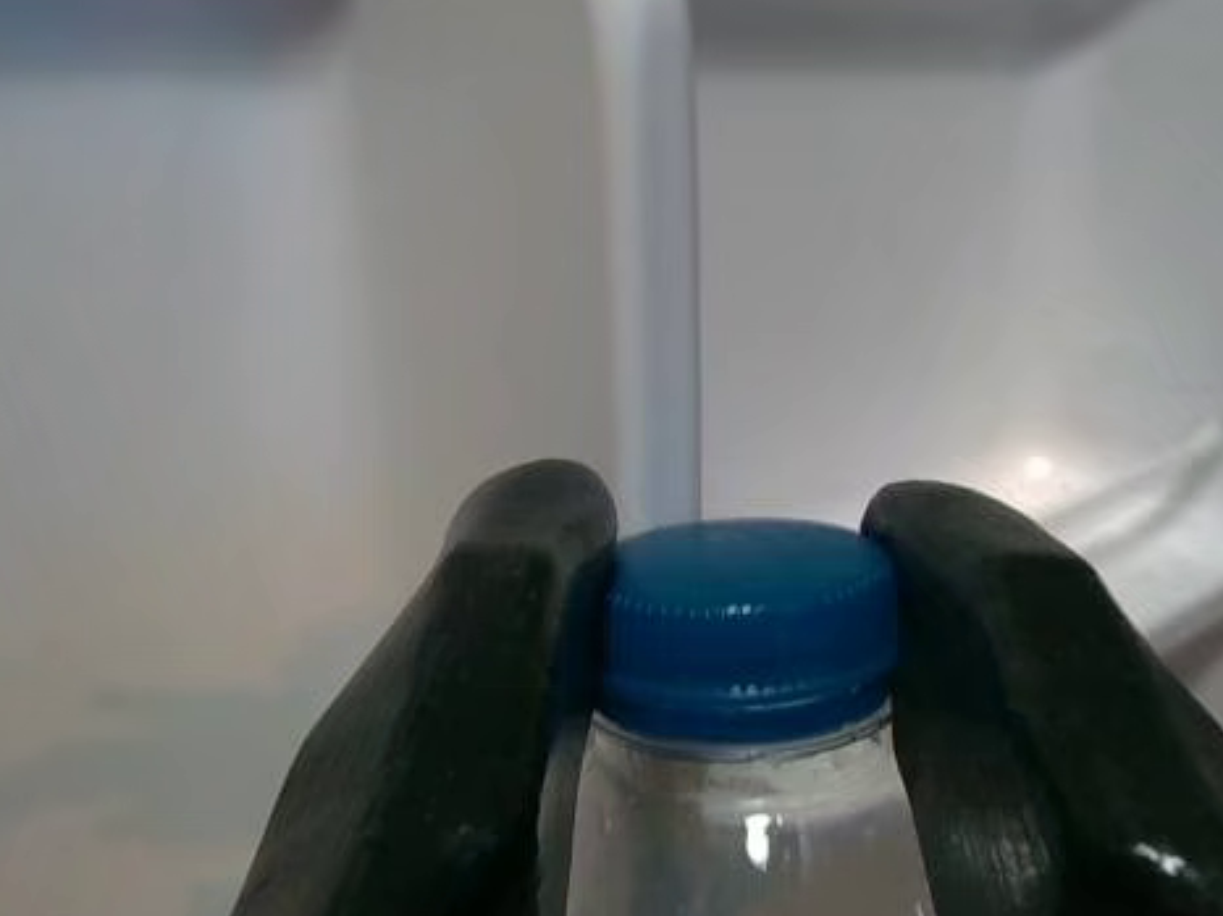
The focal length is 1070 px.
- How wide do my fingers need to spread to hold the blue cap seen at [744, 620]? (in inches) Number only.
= 0.9
